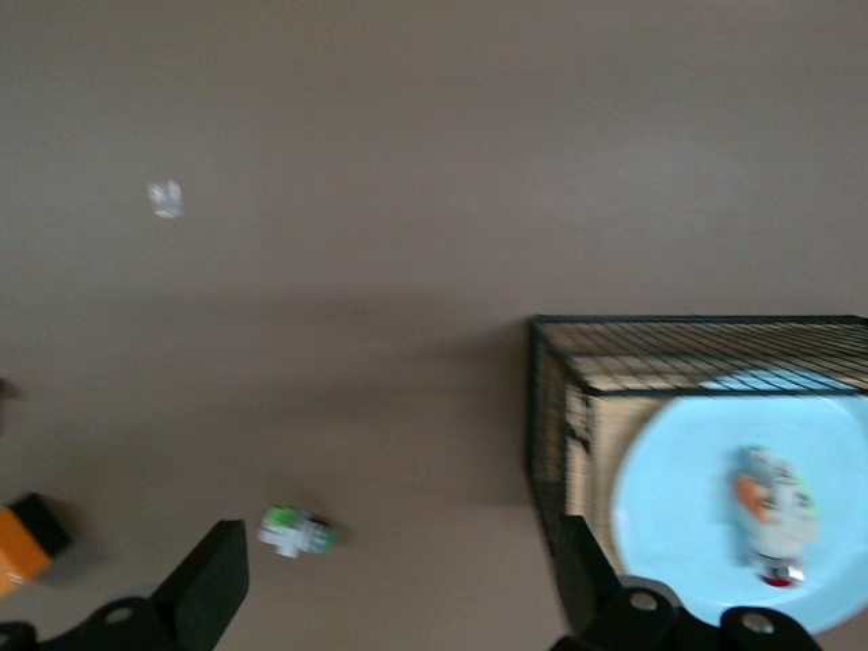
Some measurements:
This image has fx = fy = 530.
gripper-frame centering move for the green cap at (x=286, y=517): left 14.3 centimeters, down 15.7 centimeters
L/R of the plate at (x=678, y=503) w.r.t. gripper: right
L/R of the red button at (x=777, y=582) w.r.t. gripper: right
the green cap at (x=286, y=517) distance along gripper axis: 35.2 centimeters
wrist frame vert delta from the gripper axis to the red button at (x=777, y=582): down 12.3 centimeters
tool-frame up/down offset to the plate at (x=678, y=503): down 7.0 centimeters
